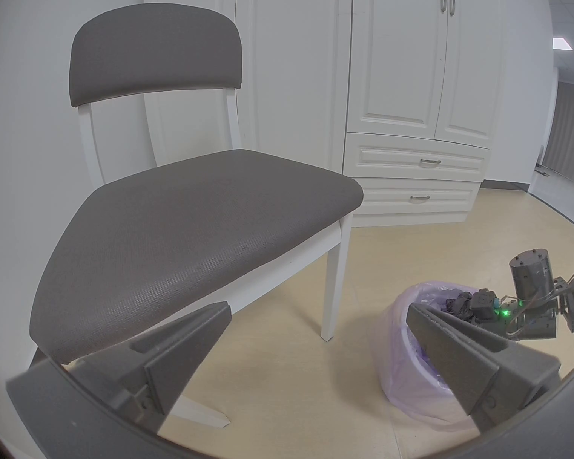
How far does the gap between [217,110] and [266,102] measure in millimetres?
185

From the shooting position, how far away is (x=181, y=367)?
0.200 feet

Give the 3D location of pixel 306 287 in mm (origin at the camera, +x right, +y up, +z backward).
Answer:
(62, -196, -647)

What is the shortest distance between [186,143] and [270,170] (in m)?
0.60

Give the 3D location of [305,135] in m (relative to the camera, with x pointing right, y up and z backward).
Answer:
(0.061, 0.347, -0.669)

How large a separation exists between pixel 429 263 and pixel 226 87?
0.92 meters

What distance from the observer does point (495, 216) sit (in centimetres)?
86.8

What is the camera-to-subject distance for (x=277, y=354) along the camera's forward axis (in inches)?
18.41

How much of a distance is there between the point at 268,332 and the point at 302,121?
2.280 ft

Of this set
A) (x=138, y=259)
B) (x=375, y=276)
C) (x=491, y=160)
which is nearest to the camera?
(x=138, y=259)

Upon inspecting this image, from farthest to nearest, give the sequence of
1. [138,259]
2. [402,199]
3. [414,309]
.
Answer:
[402,199], [138,259], [414,309]

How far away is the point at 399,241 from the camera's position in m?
0.80

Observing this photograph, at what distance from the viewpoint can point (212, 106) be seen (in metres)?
0.62

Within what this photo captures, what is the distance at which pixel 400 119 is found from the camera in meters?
0.60

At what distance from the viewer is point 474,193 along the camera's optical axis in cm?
74.4

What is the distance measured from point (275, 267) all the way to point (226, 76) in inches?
17.50

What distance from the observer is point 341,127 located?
25.18 inches

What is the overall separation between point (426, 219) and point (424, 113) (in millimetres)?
541

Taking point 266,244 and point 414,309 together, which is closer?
point 414,309

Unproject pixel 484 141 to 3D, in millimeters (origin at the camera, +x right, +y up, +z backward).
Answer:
(925, 404, -579)

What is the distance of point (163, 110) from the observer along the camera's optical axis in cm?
62.0

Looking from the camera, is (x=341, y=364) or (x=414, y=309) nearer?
(x=414, y=309)
